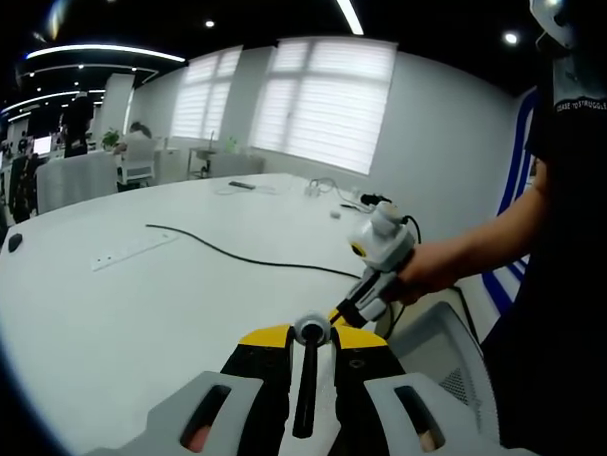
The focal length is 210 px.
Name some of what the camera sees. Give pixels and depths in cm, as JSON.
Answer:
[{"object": "gland", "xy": [310, 330], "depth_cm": 10.9}]

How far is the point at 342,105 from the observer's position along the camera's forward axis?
223.2cm

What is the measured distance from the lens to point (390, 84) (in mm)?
1871

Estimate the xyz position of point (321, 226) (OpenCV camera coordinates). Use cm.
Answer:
(7.8, -0.7, 91.7)

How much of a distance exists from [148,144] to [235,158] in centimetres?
164.0

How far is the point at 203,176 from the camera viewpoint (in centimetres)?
303.3

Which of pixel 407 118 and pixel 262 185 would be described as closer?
pixel 262 185

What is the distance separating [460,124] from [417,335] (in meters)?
2.43

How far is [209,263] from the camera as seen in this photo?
0.49 meters

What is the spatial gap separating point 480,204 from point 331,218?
1939 millimetres

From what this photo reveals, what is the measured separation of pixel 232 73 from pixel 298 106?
5.071ft

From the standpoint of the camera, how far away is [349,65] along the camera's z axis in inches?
80.04

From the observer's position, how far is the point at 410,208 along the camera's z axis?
2141 millimetres

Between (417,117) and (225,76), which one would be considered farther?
(225,76)

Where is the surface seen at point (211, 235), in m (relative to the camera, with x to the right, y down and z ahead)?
(-0.290, 0.023, 0.623)

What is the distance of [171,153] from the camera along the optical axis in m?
2.88

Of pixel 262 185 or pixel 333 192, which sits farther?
pixel 333 192

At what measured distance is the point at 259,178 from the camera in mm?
1662
